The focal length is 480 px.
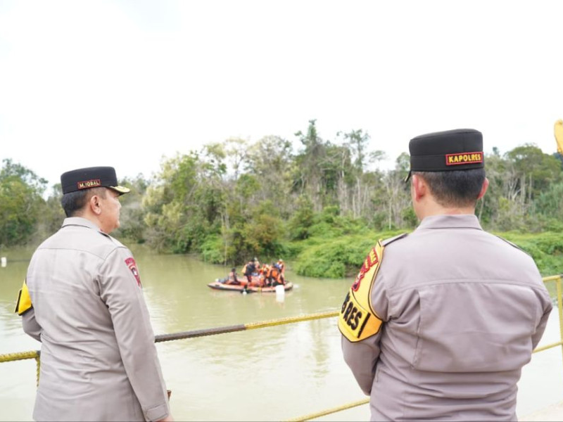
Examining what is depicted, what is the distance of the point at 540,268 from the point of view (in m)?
18.4

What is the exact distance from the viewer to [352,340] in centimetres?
129

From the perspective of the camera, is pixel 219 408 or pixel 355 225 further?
pixel 355 225

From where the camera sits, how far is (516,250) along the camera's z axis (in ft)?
4.34

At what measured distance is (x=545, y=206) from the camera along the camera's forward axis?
1126 inches

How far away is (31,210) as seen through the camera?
32.8 metres

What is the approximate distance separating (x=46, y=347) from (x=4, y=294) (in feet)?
64.8

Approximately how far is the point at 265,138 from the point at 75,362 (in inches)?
1299

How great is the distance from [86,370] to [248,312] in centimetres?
1368

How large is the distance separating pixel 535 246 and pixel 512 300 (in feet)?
70.1

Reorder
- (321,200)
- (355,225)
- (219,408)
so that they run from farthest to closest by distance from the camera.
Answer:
(321,200)
(355,225)
(219,408)

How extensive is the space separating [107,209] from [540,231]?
89.0 ft

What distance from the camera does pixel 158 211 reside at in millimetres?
31695

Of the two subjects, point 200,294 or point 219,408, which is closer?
point 219,408

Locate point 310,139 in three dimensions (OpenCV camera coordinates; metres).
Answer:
(2.06, -5.16, 35.00)

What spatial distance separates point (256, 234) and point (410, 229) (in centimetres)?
929

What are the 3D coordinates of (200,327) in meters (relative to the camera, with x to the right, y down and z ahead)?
(-2.23, 3.20, 13.37)

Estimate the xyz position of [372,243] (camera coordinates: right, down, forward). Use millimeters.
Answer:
(4247, 1491, 22499)

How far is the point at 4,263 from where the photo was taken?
25.6 metres

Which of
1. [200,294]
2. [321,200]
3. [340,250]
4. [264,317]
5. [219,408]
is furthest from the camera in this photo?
[321,200]

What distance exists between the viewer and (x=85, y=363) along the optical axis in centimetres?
155

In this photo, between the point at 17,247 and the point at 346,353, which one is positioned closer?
the point at 346,353

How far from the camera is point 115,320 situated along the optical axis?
153cm
